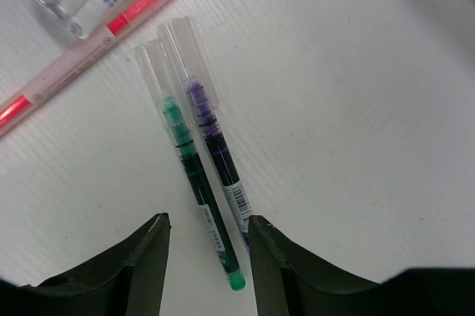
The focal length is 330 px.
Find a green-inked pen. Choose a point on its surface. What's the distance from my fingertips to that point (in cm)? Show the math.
Where the fingertips would meet: at (207, 221), depth ≈ 14.9 cm
Green-inked pen: at (152, 59), depth ≈ 15.4 cm
Ahead = object depth - fingertip depth = 15.4 - 14.9 = 0.5 cm
Right of the fingertips ≈ -2.6 cm
Down from the fingertips ≈ -7.5 cm
Distance = √(ahead² + right² + down²) = √(0.5² + (-2.6)² + (-7.5)²) = 8.0 cm
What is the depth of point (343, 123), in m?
0.176
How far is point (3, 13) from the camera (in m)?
0.140
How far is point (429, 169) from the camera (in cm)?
19.2
